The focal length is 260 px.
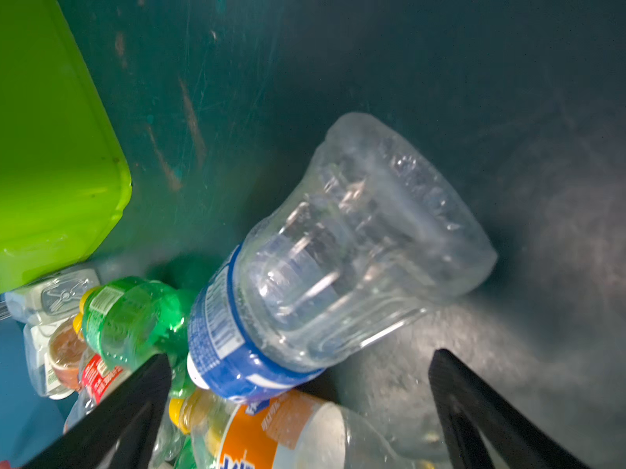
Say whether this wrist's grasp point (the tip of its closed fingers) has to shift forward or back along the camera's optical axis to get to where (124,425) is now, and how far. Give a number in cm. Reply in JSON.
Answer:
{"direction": "back", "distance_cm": 2.4}

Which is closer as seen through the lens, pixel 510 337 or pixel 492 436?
pixel 492 436

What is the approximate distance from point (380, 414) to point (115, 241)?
0.935 feet

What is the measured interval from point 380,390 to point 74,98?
0.986 feet

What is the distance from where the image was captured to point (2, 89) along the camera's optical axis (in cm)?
15.9

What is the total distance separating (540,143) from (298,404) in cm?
14.6

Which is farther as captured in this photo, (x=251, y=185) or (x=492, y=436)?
(x=251, y=185)

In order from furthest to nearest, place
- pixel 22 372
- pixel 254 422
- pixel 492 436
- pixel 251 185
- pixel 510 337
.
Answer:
pixel 22 372
pixel 251 185
pixel 254 422
pixel 510 337
pixel 492 436

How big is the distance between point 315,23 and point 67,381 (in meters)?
0.401

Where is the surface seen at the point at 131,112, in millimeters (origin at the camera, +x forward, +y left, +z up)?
(199, 150, 94)

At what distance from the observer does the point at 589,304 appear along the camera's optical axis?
0.101 metres

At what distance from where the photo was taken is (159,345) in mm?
163

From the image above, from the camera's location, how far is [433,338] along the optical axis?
0.130 meters

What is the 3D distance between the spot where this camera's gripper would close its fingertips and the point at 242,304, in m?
0.027

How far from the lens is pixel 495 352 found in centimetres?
11.9

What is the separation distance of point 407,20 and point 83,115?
0.248 m

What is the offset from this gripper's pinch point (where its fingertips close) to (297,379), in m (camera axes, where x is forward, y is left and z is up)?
(0.009, -0.002, -0.009)

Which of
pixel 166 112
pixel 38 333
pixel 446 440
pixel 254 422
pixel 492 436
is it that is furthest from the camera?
pixel 38 333

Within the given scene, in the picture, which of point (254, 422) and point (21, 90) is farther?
point (21, 90)

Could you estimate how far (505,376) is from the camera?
0.120 meters

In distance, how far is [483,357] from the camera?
0.122m

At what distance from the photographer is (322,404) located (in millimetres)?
141

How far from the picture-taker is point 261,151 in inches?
5.85

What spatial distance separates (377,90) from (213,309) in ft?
0.370

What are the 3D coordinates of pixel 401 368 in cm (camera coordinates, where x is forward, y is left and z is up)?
(14.2, -4.4, -6.3)

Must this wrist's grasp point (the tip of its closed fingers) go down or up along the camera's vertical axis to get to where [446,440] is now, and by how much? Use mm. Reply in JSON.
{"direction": "down", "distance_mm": 18}

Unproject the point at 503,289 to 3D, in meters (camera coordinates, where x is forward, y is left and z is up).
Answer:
(0.111, -0.074, -0.020)
